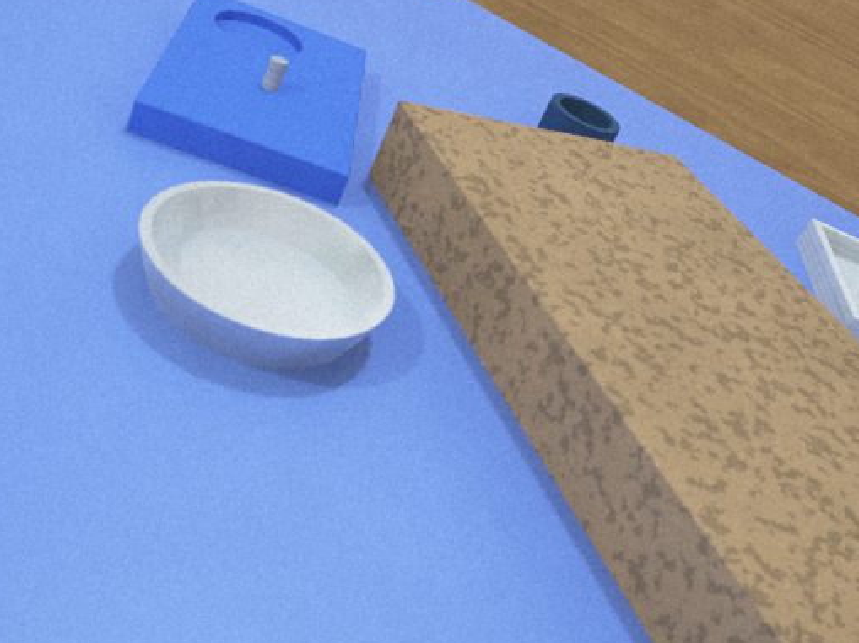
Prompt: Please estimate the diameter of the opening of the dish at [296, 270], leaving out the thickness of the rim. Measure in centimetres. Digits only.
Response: 7

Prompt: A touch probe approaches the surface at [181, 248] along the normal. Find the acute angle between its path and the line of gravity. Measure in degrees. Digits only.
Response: 0

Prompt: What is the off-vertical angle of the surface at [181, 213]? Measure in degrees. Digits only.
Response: 21

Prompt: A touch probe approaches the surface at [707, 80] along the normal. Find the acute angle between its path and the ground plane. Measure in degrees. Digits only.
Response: 0

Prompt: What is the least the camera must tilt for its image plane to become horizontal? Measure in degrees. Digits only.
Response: 59

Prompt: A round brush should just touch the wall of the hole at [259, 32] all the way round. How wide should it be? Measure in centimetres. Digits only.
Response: 4

